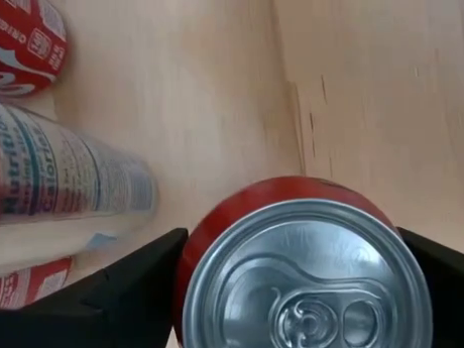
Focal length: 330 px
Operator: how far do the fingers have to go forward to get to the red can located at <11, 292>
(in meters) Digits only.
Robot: 0.018
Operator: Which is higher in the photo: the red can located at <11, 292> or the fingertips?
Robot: the fingertips
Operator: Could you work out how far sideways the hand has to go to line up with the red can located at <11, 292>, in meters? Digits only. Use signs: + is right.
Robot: -0.118
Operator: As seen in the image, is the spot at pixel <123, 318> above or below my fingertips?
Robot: below
